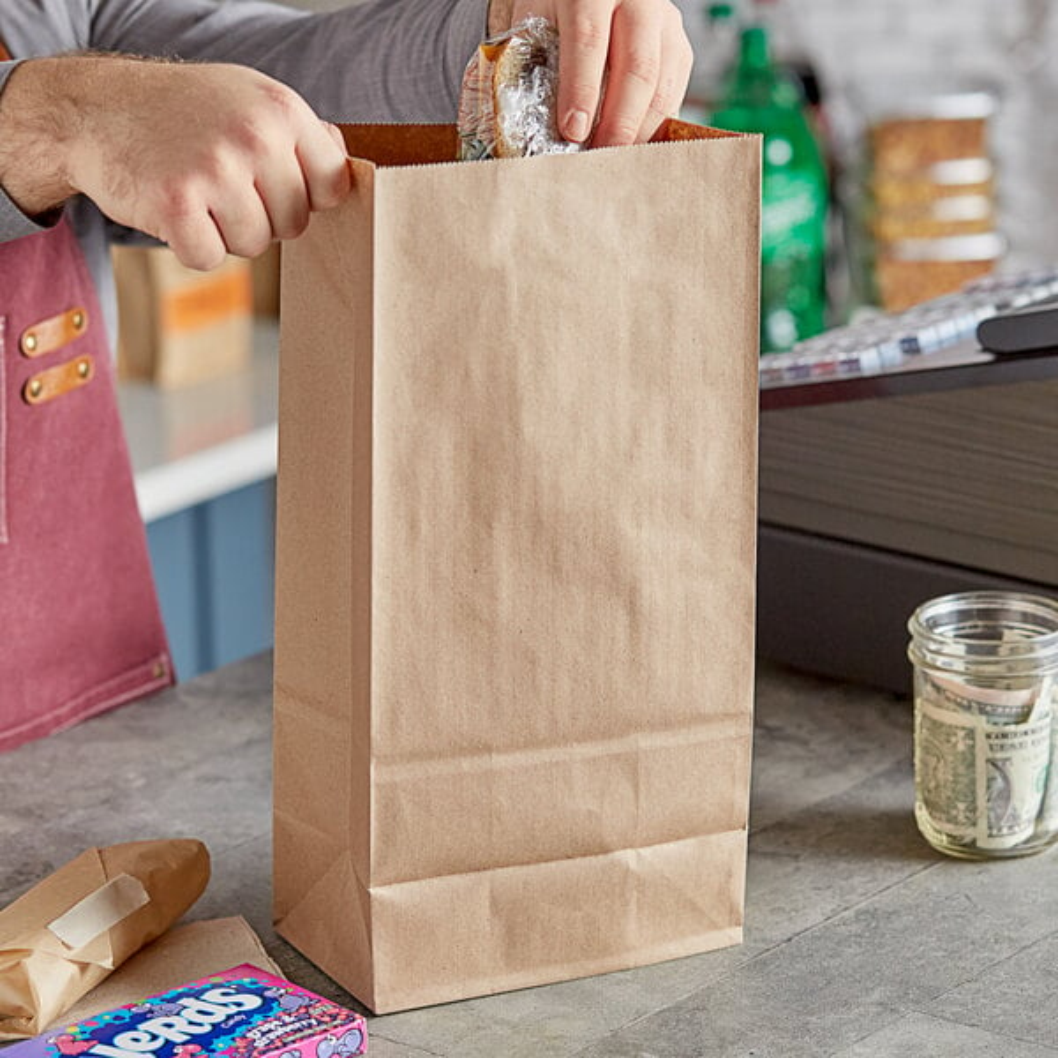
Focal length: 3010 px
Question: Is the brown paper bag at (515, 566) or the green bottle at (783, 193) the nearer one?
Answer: brown paper bag

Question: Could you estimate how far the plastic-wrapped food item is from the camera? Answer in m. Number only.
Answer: 1.38

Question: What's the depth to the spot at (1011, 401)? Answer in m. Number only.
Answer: 1.54

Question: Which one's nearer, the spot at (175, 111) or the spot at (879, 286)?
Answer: spot at (175, 111)

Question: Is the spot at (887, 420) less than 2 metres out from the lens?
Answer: yes

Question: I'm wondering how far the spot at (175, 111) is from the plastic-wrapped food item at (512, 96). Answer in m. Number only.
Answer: 0.15

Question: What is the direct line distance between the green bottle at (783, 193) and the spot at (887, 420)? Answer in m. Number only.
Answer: 0.69

